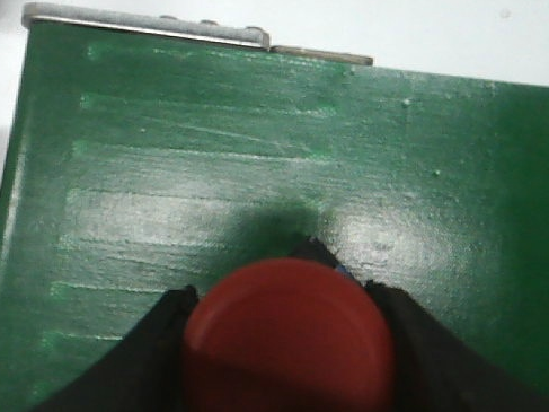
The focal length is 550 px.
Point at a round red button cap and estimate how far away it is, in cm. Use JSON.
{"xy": [289, 370], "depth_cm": 9.6}
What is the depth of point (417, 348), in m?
0.093
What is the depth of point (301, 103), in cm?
17.1
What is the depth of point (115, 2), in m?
0.248
